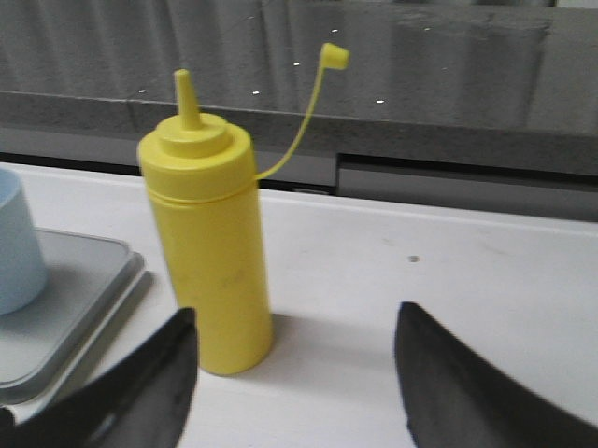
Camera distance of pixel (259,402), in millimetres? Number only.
300
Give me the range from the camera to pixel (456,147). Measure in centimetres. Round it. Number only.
44
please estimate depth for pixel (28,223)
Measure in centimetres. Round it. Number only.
31
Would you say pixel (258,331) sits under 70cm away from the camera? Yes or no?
Yes
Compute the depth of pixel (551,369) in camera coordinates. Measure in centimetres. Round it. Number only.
32
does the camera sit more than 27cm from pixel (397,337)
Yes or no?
No
